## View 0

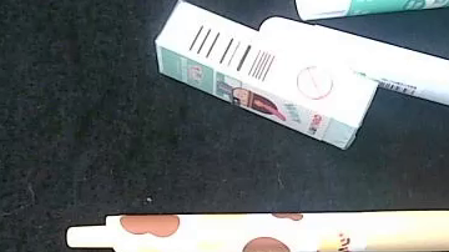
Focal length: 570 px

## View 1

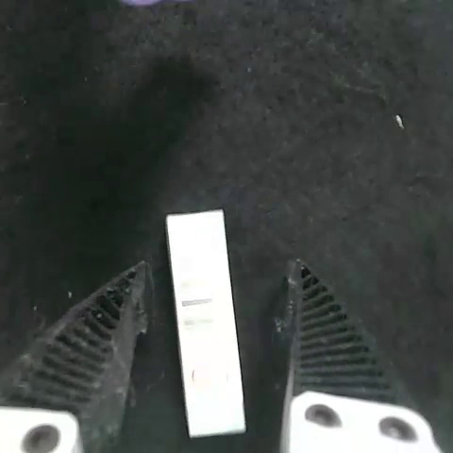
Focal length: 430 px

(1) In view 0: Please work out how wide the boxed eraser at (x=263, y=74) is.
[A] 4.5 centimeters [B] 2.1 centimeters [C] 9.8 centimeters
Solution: B
